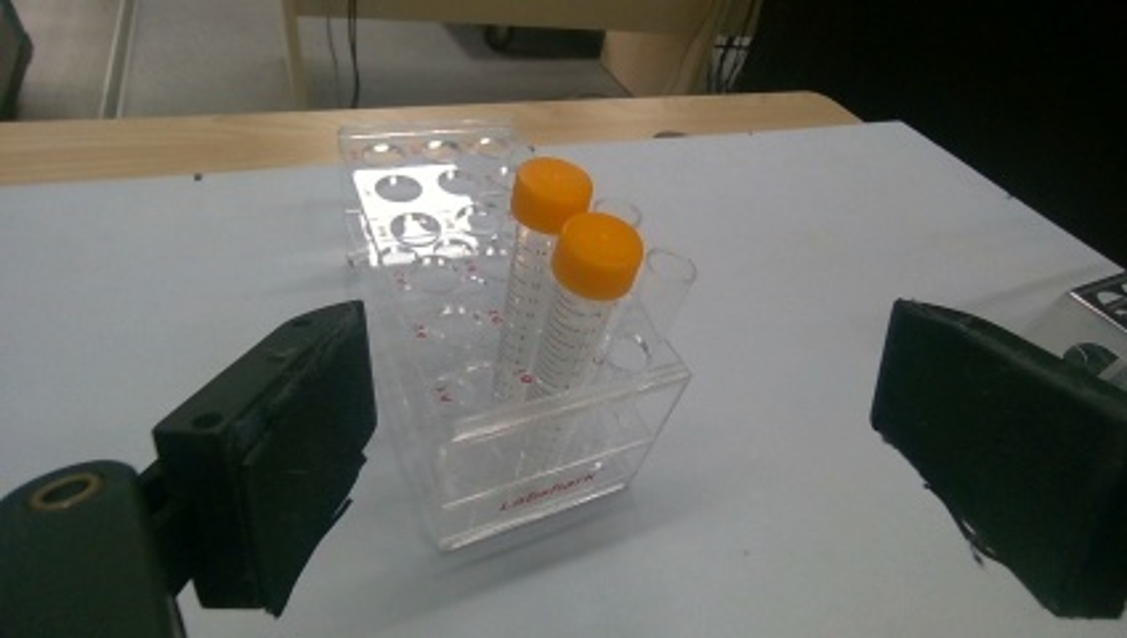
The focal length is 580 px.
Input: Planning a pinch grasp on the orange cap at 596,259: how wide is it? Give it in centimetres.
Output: 1.9 cm
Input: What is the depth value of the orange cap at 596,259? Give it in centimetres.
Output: 13.3 cm
